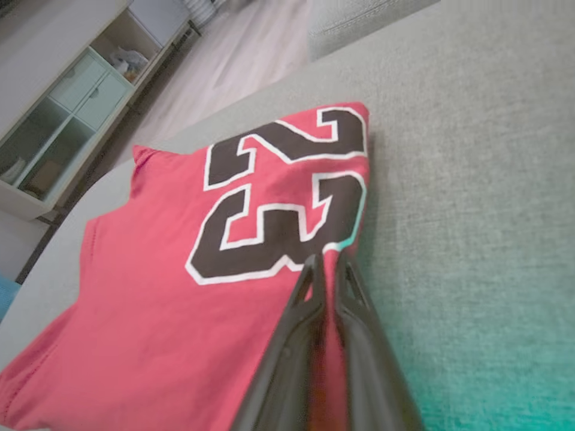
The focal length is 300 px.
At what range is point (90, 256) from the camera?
0.212m

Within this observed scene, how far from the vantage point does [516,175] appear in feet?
0.324

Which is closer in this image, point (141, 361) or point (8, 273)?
point (141, 361)

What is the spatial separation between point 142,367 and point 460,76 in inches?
7.63

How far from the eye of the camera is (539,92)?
0.111 metres

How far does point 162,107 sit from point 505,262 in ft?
7.671

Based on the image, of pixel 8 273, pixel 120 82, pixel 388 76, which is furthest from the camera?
pixel 120 82

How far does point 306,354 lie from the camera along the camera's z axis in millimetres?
65

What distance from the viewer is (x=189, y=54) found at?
2568 millimetres

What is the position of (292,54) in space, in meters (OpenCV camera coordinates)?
(0.026, -0.696, 1.339)

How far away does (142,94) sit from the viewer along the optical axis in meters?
2.593

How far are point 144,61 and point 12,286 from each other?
1.759 metres

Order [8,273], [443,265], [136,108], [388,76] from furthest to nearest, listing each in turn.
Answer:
[136,108], [8,273], [388,76], [443,265]

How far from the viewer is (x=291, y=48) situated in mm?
1385

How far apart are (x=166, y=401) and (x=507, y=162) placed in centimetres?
15.1

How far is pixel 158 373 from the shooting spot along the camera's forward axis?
10.8 centimetres

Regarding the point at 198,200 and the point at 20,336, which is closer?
the point at 198,200

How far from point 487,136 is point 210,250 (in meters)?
0.123

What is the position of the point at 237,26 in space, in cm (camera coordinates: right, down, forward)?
(-33.9, -131.2, 219.2)

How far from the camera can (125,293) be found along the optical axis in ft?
0.488

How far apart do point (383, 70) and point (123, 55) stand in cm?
271.8

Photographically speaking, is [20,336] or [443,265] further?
[20,336]

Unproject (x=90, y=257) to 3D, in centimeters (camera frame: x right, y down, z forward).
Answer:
(-13.0, 2.8, 21.0)
